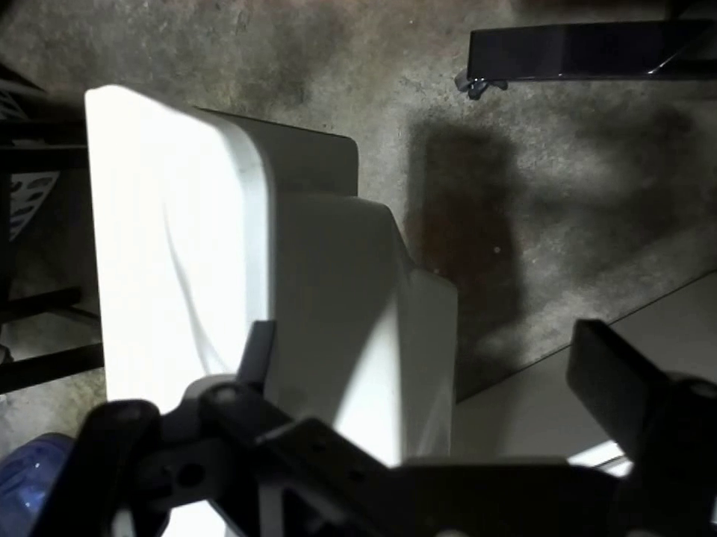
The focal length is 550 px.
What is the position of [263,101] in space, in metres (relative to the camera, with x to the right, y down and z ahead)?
(-0.195, -0.342, 1.109)

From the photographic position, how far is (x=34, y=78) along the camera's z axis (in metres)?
1.26

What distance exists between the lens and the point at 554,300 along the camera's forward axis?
101.5cm

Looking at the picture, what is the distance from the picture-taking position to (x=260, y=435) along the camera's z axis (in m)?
0.10

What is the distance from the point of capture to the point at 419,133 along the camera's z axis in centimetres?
103.5

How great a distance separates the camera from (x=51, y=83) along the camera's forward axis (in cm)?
124.6

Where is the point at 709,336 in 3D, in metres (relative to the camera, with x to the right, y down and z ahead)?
(0.450, 0.088, 0.736)

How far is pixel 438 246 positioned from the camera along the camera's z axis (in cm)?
105.7

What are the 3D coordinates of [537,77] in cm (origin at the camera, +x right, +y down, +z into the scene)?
(26.8, -28.8, 84.8)

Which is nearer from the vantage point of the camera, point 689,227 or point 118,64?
point 689,227

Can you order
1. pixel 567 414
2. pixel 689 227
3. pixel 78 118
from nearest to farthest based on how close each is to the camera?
pixel 567 414 → pixel 689 227 → pixel 78 118

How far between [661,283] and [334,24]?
0.75 meters

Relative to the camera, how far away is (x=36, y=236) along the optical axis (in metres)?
1.33

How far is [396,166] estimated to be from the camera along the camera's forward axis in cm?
105.6

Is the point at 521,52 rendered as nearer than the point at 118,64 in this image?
Yes

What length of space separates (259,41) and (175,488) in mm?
1115

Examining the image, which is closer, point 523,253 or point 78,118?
point 523,253

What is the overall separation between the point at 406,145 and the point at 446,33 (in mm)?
204

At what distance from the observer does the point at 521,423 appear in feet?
2.74

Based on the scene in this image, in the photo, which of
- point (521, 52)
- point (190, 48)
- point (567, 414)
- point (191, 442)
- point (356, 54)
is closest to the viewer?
point (191, 442)

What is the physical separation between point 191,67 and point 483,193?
65.9 centimetres

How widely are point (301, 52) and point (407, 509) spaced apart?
110.2 centimetres

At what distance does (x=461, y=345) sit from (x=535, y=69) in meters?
0.51
